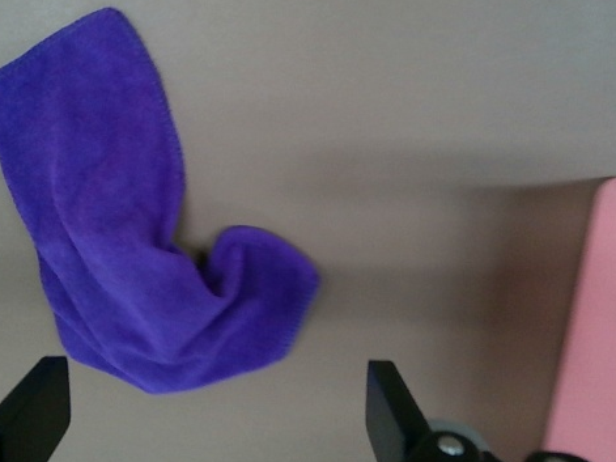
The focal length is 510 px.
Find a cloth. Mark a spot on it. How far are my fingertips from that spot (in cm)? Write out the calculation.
Where the fingertips would meet: pixel (223, 371), depth ≈ 16.4 cm
Cloth: pixel (77, 111), depth ≈ 30.5 cm
Forward = object depth - fingertip depth = 30.5 - 16.4 = 14.1 cm
Right of the fingertips ≈ -9.7 cm
Down from the fingertips ≈ -10.5 cm
Total distance = √(forward² + right² + down²) = √(14.1² + (-9.7)² + (-10.5)²) = 20.1 cm
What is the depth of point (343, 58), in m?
0.301
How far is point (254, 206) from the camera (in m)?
0.323
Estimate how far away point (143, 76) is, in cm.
30.5
